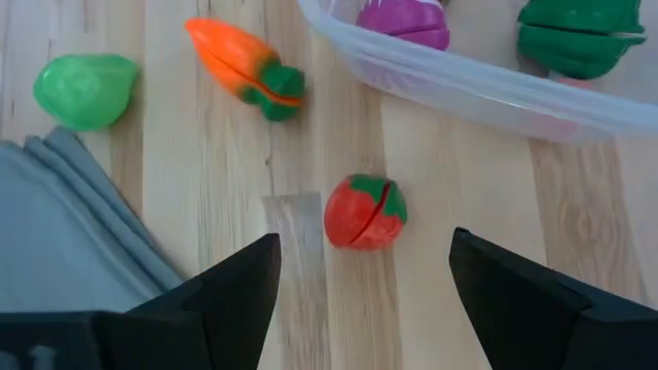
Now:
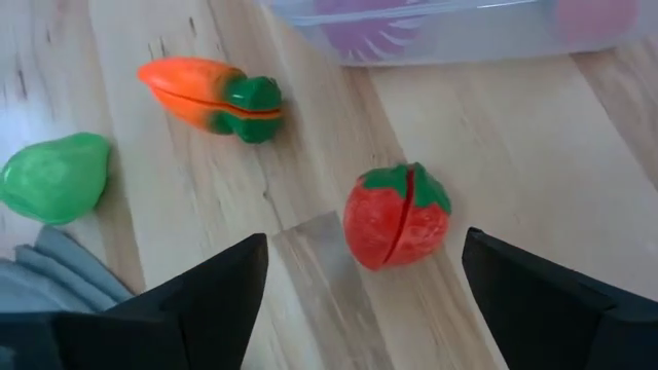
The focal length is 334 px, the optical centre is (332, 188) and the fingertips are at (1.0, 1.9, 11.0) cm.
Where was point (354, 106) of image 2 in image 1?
[360, 114]
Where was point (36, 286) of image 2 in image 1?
[42, 177]
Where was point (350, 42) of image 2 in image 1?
[374, 72]
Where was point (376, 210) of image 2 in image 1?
[354, 207]
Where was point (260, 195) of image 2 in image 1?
[263, 160]
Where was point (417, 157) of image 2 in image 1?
[395, 171]
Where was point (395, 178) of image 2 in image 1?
[374, 186]
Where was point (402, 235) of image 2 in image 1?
[367, 230]
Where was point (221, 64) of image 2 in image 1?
[262, 43]
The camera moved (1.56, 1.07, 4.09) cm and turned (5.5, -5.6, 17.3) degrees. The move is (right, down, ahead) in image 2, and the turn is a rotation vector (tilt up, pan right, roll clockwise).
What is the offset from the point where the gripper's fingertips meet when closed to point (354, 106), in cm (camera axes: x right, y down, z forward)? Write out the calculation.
Match in image 1: (360, 114)
Lens distortion: small
Without the rotation = (360, 114) rotated by (-5.5, 5.6, -17.3) degrees = (374, 136)
Disparity in y = 136 - 106 = 30 px
Pixels from centre = 136 - 188 = -52 px
Depth = (focal length * move down - pixels from centre * move ahead) / disparity = (334 * 1.07 - (-52) * 4.09) / 30 = (357.38 - (-212.68)) / 30 = 570.06 / 30 = 19.0 cm
Right of the camera = (x - centre x) * depth / focal length = (354 - 332) * 19.0 / 334 = 1.3 cm
Down from the camera = (y - centre y) * depth / focal length = (106 - 188) * 19.0 / 334 = -4.7 cm
Offset = (right, down, depth) - fingertips = (1.3, -4.7, 19.0) - (1.0, 1.9, 11.0) = (0.3, -6.6, 8.0) cm
Between the fingers? no
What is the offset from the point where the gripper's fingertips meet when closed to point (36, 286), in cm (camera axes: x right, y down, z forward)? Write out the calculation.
Match in image 1: (42, 177)
Lens distortion: small
Without the rotation = (42, 177) rotated by (-5.5, 5.6, -17.3) degrees = (105, 285)
Disparity in x = 105 - 36 = 69 px
Pixels from centre = 105 - 332 = -227 px
Depth = (focal length * move right - pixels from centre * move ahead) / disparity = (334 * 1.56 - (-227) * 4.09) / 69 = (521.04 - (-928.43)) / 69 = 1449.47 / 69 = 21.0 cm
Right of the camera: about -18.8 cm
Down from the camera: about 6.2 cm
Offset = (right, down, depth) - fingertips = (-18.8, 6.2, 21.0) - (1.0, 1.9, 11.0) = (-19.8, 4.3, 10.0) cm
Between the fingers? no
